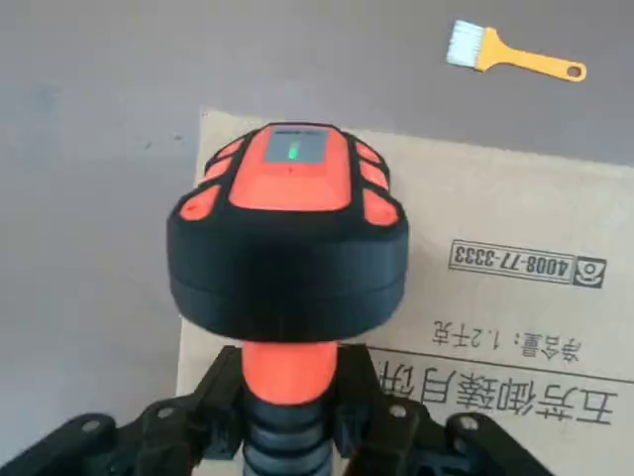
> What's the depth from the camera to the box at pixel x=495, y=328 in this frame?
7 inches
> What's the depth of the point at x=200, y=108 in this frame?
16 inches
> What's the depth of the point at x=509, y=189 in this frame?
7 inches
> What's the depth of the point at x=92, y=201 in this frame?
17 inches
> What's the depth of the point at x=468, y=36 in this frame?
15 inches
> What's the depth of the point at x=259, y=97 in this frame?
16 inches
